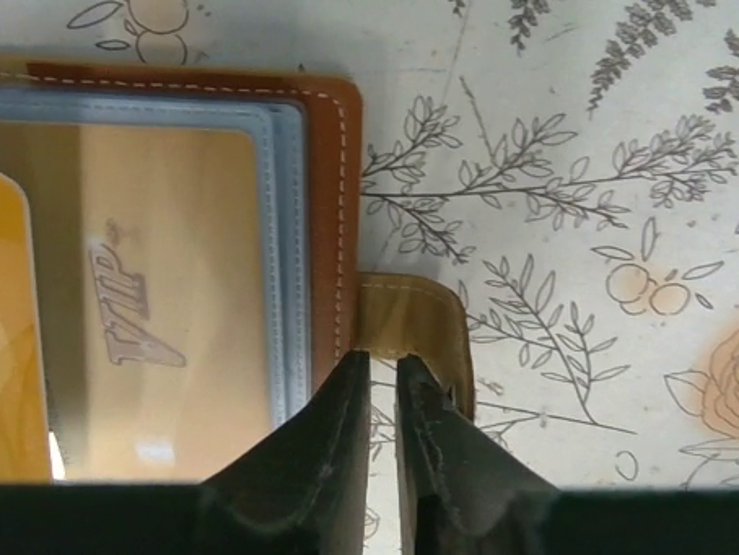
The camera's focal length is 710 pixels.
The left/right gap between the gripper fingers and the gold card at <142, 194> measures 4.3 centimetres left.
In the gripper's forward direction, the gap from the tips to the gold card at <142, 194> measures 1.1 centimetres.
